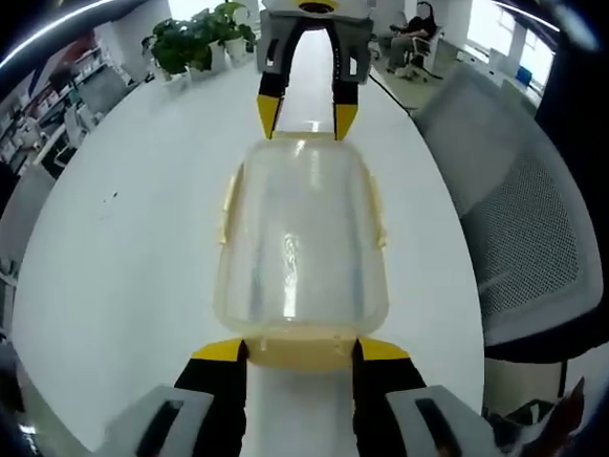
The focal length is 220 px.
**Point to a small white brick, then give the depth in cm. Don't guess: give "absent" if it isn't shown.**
absent

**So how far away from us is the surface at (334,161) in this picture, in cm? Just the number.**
23.2

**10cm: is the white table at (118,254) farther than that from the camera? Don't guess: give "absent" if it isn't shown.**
yep

